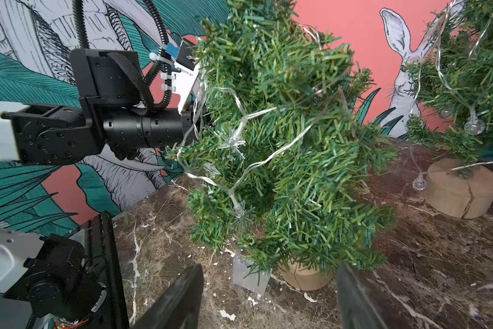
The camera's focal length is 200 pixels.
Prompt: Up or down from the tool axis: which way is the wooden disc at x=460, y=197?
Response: Down.

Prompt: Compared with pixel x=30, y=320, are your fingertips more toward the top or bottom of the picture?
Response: Top.

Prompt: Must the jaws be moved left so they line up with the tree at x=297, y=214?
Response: No.

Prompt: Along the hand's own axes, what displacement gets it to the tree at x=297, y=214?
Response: 29 mm to the right, 40 mm down, 89 mm forward.

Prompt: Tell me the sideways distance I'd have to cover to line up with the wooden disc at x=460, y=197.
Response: 318 mm to the right.

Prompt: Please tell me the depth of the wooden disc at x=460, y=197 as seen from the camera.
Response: 326 mm.

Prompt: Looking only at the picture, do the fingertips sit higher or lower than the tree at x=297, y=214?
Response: Lower.

